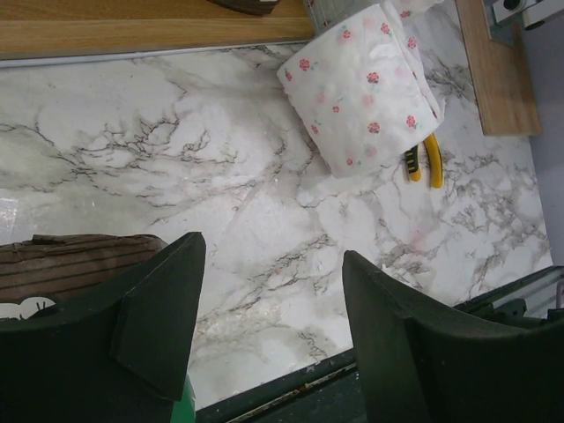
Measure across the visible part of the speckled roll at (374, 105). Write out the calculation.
True size ≈ 11.4 cm
Edge pixels: (330, 28), (402, 153)
Size in pixels = √((402 - 330)² + (153 - 28)²) = 144 px
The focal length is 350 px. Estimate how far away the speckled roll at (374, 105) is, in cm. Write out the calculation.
Depth = focal length · true size / size in pixels = 350 · 11.4 / 144 = 27.7 cm
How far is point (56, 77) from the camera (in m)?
0.233
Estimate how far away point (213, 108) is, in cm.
29.7
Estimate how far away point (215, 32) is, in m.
0.294
